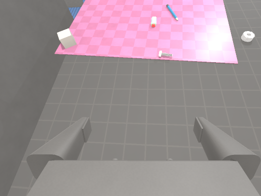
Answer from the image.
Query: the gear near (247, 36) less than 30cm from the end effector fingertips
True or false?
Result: False.
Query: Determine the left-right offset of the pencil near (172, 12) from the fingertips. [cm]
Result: Right 9.7cm.
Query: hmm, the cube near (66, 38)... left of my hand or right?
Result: Left.
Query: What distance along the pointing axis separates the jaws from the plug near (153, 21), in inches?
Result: Approx. 15.1in.
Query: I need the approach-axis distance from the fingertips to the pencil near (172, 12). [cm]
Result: Approx. 41.9cm.
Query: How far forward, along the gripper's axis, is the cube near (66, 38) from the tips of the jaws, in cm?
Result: Approx. 32.1cm.
